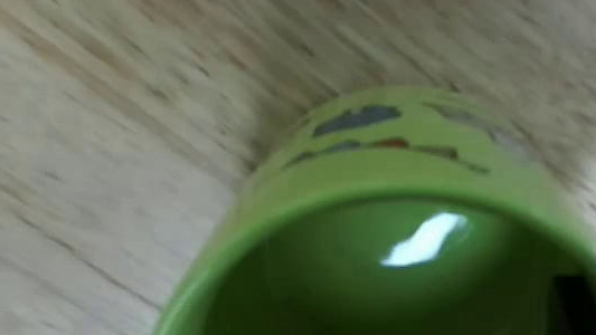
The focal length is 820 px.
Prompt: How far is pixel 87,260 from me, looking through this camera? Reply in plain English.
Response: Relative to the camera, pixel 87,260 sits at a depth of 0.227 meters.

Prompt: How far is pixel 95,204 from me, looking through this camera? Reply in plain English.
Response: Relative to the camera, pixel 95,204 sits at a depth of 0.223 meters.

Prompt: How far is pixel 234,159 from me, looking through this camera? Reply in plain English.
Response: Relative to the camera, pixel 234,159 sits at a depth of 0.216 meters.

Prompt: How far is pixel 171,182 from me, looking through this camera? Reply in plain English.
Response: Relative to the camera, pixel 171,182 sits at a depth of 0.219 meters.

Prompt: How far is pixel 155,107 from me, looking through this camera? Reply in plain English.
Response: Relative to the camera, pixel 155,107 sits at a depth of 0.215 meters.

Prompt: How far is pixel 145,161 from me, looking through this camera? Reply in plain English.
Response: Relative to the camera, pixel 145,161 sits at a depth of 0.219 meters.

